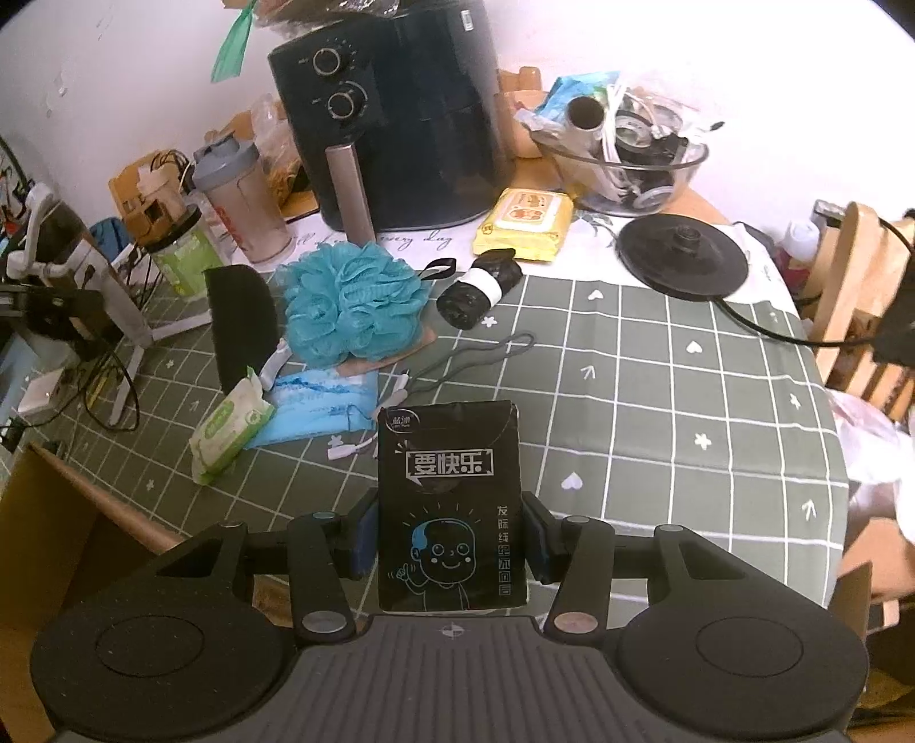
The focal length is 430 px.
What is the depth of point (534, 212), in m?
0.435
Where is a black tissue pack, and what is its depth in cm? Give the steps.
Position in the image: (452, 492)
Edge pixels: (379, 509), (521, 503)
Apparent size = √((521 − 379)² + (509 − 503)²) = 142 px
True size ≈ 4.3 cm
Distance from the camera = focal length × true size / apparent size = 430 × 4.3 / 142 = 13.0 cm
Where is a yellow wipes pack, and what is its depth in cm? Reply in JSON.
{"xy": [526, 222], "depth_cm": 42.3}
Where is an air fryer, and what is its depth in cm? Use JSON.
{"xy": [389, 108], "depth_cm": 37.1}
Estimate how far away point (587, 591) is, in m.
0.064
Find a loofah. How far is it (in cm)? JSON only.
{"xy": [351, 306], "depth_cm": 31.7}
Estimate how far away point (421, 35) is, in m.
0.310
